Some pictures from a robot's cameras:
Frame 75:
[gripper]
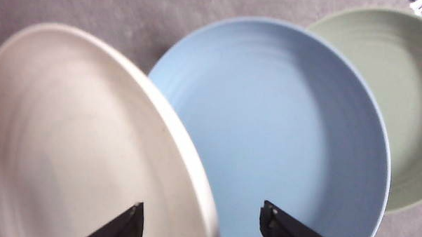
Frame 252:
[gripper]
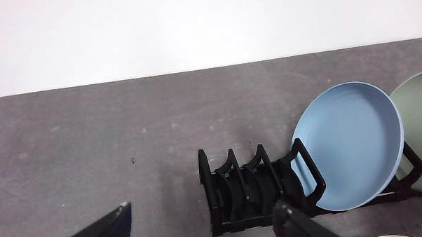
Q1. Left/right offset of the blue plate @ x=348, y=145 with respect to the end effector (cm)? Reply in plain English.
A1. The side offset from the fingertips to the blue plate @ x=348, y=145 works out to 22.8 centimeters to the right.

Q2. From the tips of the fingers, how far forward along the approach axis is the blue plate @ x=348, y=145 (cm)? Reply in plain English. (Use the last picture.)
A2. Looking down the gripper's axis, the fingertips are behind the blue plate @ x=348, y=145 by 35.7 centimeters.

